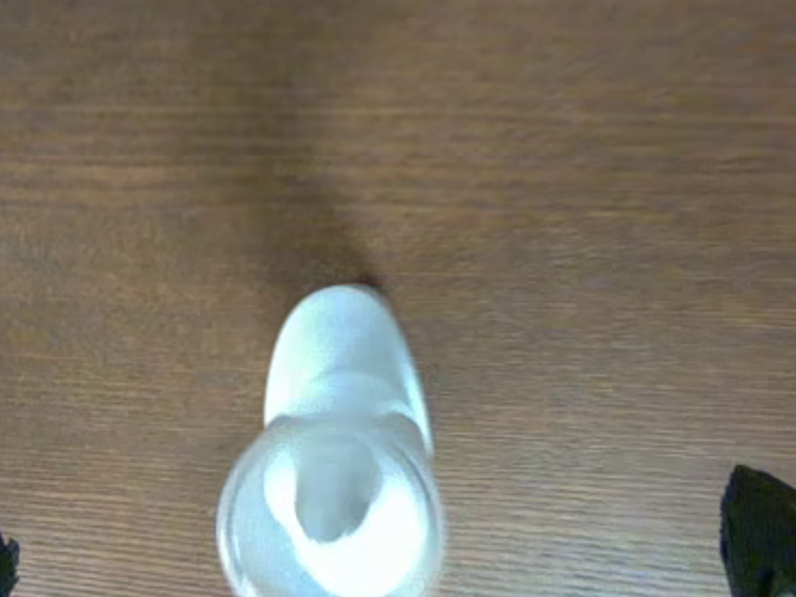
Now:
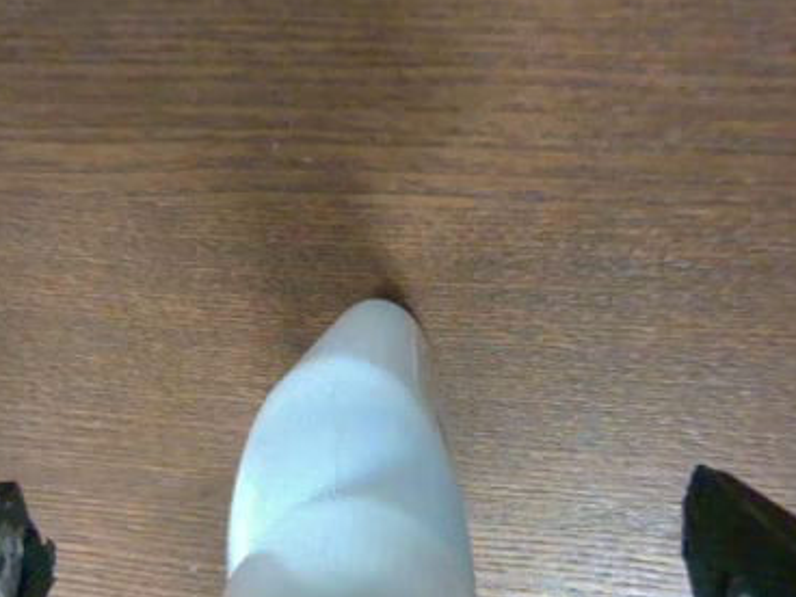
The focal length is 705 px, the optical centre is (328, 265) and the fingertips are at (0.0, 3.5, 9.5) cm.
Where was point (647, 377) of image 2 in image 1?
[569, 343]
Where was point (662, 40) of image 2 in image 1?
[571, 85]
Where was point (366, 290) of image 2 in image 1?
[350, 280]
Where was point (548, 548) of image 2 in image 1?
[497, 483]
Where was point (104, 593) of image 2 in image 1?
[135, 536]
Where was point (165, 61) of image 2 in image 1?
[188, 103]
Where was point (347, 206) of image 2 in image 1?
[333, 213]
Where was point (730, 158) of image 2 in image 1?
[624, 174]
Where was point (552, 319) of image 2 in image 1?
[495, 299]
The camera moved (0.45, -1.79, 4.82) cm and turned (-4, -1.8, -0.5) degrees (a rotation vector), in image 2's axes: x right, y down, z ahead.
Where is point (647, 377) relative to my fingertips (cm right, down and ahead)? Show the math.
In image 1: (569, 343)
Lens distortion: small
Without the rotation = (569, 343) rotated by (4, 1.8, 0.5) degrees = (592, 296)
Disparity in y = 296 - 377 = -81 px
Pixels from centre = 296 - 265 = 31 px
Depth = (focal length * move down - pixels from centre * move ahead) / disparity = (705 * (-1.79) - 31 * 4.82) / (-81) = (-1261.95 - 149.42) / (-81) = -1411.37 / (-81) = 17.4 cm
Right of the camera = (x - centre x) * depth / focal length = (647 - 328) * 17.4 / 705 = 7.9 cm
Down from the camera = (y - centre y) * depth / focal length = (377 - 265) * 17.4 / 705 = 2.8 cm
Offset = (right, down, depth) - fingertips = (7.9, 2.8, 17.4) - (0.0, 3.5, 9.5) = (7.9, -0.7, 7.9) cm
Would closing now pinch that exact spot? no
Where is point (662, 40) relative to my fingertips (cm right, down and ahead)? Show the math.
In image 1: (571, 85)
Lens distortion: small
Without the rotation = (571, 85) rotated by (4, 1.8, 0.5) degrees = (603, 31)
Disparity in x = 603 - 662 = -59 px
Pixels from centre = 603 - 328 = 275 px
Depth = (focal length * move right - pixels from centre * move ahead) / disparity = (705 * 0.45 - 275 * 4.82) / (-59) = (317.25 - 1325.5) / (-59) = -1008.25 / (-59) = 17.1 cm
Right of the camera = (x - centre x) * depth / focal length = (662 - 328) * 17.1 / 705 = 8.1 cm
Down from the camera = (y - centre y) * depth / focal length = (40 - 265) * 17.1 / 705 = -5.5 cm
Offset = (right, down, depth) - fingertips = (8.1, -5.5, 17.1) - (0.0, 3.5, 9.5) = (8.1, -9.0, 7.6) cm
Would closing now pinch that exact spot? no
